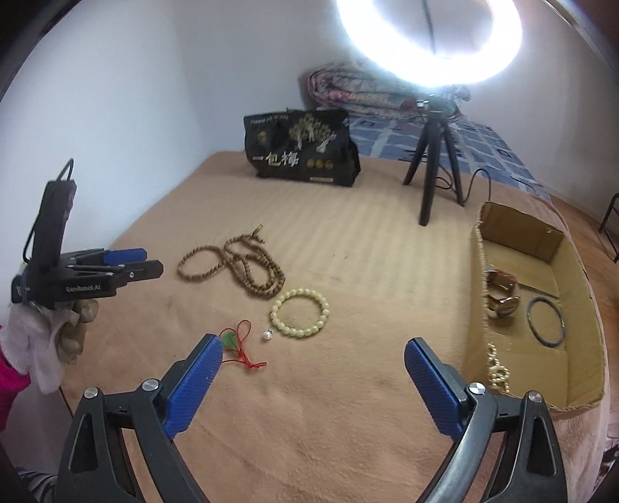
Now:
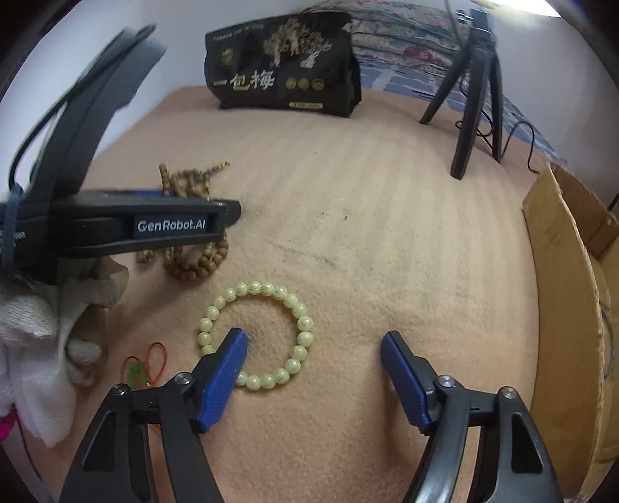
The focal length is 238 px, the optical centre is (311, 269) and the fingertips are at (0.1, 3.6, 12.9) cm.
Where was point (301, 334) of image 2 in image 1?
[324, 310]
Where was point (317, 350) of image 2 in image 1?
[331, 317]
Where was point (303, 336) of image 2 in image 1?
[325, 311]
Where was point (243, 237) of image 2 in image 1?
[291, 267]
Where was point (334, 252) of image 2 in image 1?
[339, 274]
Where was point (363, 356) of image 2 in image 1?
[353, 319]
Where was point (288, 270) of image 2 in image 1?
[316, 283]
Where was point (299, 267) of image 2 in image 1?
[322, 282]
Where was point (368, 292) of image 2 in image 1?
[357, 292]
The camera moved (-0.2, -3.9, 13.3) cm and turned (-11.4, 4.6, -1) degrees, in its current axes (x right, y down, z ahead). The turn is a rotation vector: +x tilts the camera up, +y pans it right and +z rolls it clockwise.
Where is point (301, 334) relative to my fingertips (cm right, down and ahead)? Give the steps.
Match in image 1: (324, 310)
Lens distortion: small
With the camera's turn undone = (324, 310) rotated by (11.4, -4.6, 1) degrees = (304, 262)
Disparity in y = 262 - 334 = -72 px
Pixels from centre = 262 - 269 = -7 px
Depth = (focal length × move down - pixels from centre × move ahead) / disparity = (238 × (-3.9) - (-7) × 13.3) / (-72) = (-928.2 - (-93.1)) / (-72) = -835.1 / (-72) = 11.6 cm
Right of the camera = (x - centre x) × depth / focal length = (301 - 311) × 11.6 / 238 = -0.5 cm
Down from the camera = (y - centre y) × depth / focal length = (334 - 269) × 11.6 / 238 = 3.2 cm
From the fingertips = (right, down, depth) - fingertips = (-0.5, 3.2, 11.6) - (0.1, 3.6, 12.9) = (-0.6, -0.4, -1.3) cm
Between the fingers? yes
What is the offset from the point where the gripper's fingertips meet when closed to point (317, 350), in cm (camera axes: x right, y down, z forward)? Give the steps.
Match in image 1: (331, 317)
Lens distortion: small
With the camera's turn undone = (331, 317) rotated by (11.4, -4.6, 1) degrees = (311, 269)
Disparity in y = 269 - 350 = -81 px
Pixels from centre = 269 - 269 = 0 px
Depth = (focal length × move down - pixels from centre × move ahead) / disparity = (238 × (-3.9) - 0 × 13.3) / (-81) = (-928.2 - 0) / (-81) = -928.2 / (-81) = 11.5 cm
Right of the camera ≈ 0.3 cm
Down from the camera ≈ 4.1 cm
From the fingertips = (right, down, depth) - fingertips = (0.3, 4.1, 11.5) - (0.1, 3.6, 12.9) = (0.2, 0.5, -1.4) cm
Between the fingers? yes
